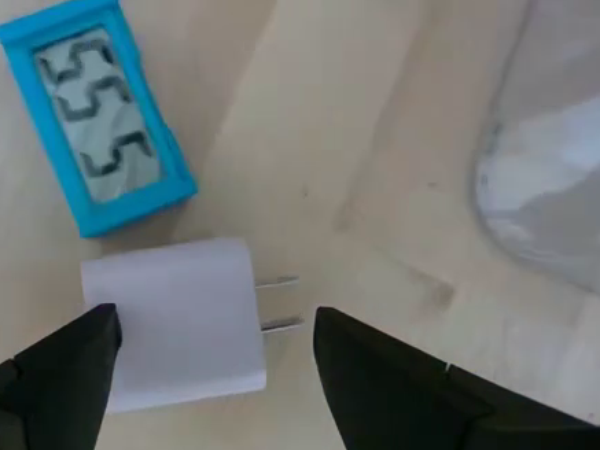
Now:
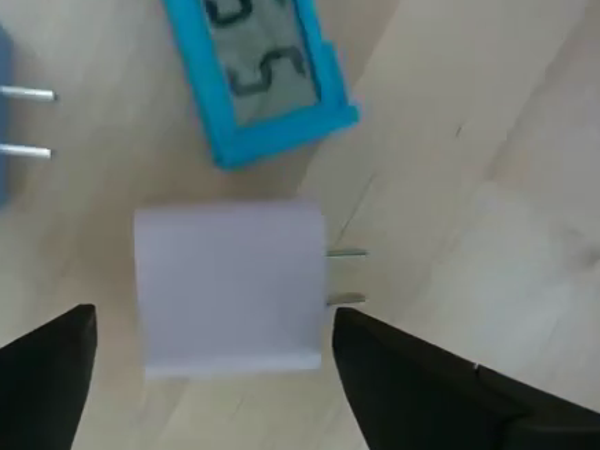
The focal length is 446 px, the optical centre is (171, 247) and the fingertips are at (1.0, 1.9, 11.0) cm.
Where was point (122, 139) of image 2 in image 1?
[4, 223]
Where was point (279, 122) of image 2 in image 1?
[131, 196]
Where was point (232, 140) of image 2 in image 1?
[89, 214]
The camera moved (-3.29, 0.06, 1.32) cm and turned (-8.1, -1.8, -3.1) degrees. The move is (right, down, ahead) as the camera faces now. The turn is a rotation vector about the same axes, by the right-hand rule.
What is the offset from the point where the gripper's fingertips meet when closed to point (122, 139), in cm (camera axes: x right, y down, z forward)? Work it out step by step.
Same point in image 1: (4, 223)
Lens distortion: small
With the camera's turn undone = (4, 223) rotated by (8.1, 1.8, 3.1) degrees = (20, 151)
Parallax in x = 20 − 122 = -102 px
Pixels from centre = 20 − 171 = -151 px
Depth = (focal length × move right − pixels from centre × move ahead) ÷ parallax = (446 × (-3.29) − (-151) × 1.32) ÷ (-102) = (-1467.34 − (-199.32)) ÷ (-102) = -1268.02 ÷ (-102) = 12.4 cm
Right of the camera = (x − centre x) × depth ÷ focal length = (122 − 171) × 12.4 ÷ 446 = -1.4 cm
Down from the camera = (y − centre y) × depth ÷ focal length = (139 − 247) × 12.4 ÷ 446 = -3.0 cm
Offset = (right, down, depth) − fingertips = (-1.4, -3.0, 12.4) − (1.0, 1.9, 11.0) = (-2.4, -4.9, 1.4) cm
Would closing now pinch that exact spot? no
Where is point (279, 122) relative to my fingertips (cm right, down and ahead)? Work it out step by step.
Same point in image 1: (131, 196)
Lens distortion: small
With the camera's turn undone = (131, 196) rotated by (8.1, 1.8, 3.1) degrees = (149, 129)
Parallax in x = 149 − 279 = -130 px
Pixels from centre = 149 − 171 = -22 px
Depth = (focal length × move right − pixels from centre × move ahead) ÷ parallax = (446 × (-3.29) − (-22) × 1.32) ÷ (-130) = (-1467.34 − (-29.04)) ÷ (-130) = -1438.3 ÷ (-130) = 11.1 cm
Right of the camera = (x − centre x) × depth ÷ focal length = (279 − 171) × 11.1 ÷ 446 = 2.7 cm
Down from the camera = (y − centre y) × depth ÷ focal length = (122 − 247) × 11.1 ÷ 446 = -3.1 cm
Offset = (right, down, depth) − fingertips = (2.7, -3.1, 11.1) − (1.0, 1.9, 11.0) = (1.7, -5.0, 0.1) cm
Would closing now pinch that exact spot? no
